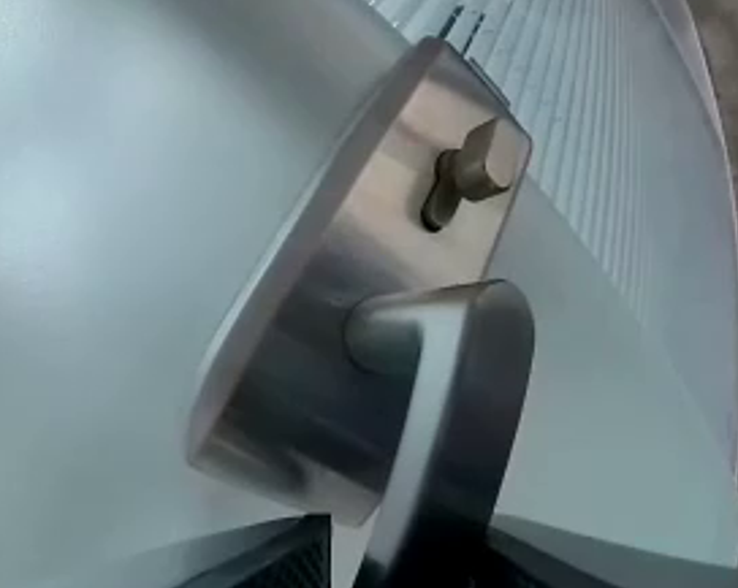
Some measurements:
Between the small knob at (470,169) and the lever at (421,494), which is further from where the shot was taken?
The small knob is farther.
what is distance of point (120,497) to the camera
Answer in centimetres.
14.3 cm or so.
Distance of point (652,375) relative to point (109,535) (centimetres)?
Close to 52.0 cm.
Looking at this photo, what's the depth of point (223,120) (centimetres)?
Close to 19.7 cm.
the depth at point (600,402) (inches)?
It's 13.4 in away.
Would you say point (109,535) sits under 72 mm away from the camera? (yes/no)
no
